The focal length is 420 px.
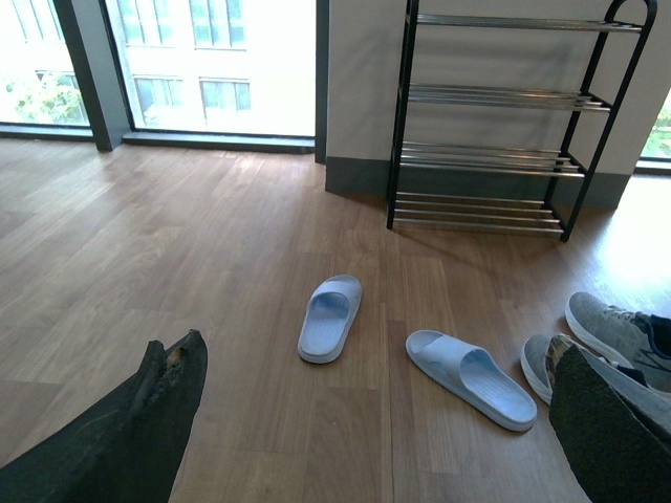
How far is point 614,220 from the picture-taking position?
3.951ft

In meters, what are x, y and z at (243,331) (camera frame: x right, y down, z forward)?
(-0.174, 0.141, 0.797)

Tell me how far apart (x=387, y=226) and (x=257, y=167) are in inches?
24.32

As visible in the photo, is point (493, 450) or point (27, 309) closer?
point (493, 450)

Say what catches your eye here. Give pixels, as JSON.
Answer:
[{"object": "shoe rack", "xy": [493, 126]}]

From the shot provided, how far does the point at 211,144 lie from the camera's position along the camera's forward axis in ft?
5.619

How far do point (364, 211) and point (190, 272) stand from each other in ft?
1.736

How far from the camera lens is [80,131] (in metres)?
1.851

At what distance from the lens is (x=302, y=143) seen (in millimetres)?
1697

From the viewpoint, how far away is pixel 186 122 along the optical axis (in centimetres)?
197.3

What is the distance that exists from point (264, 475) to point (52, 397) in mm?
384

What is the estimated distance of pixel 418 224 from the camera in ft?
3.833

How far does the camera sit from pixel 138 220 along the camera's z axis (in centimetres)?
117.4

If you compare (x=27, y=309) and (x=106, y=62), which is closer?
(x=27, y=309)

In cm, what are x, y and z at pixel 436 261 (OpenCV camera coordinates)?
(24.3, 0.9, 100.5)

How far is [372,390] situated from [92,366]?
0.489m

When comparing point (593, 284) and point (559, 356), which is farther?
point (593, 284)

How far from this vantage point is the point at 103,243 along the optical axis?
1068mm
